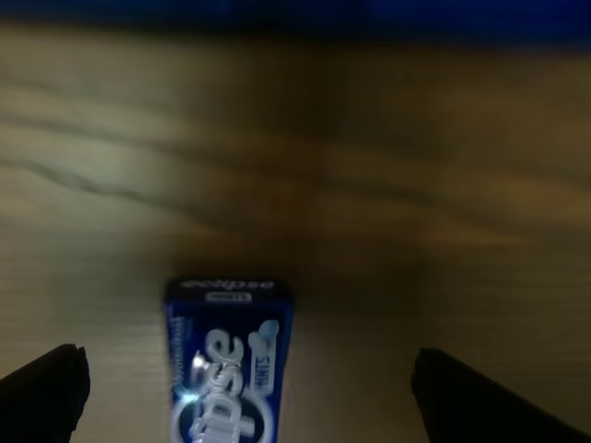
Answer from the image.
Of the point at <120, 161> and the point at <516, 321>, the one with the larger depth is the point at <516, 321>.
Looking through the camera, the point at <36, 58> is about 13 cm away.
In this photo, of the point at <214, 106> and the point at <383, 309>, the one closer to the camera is the point at <214, 106>.
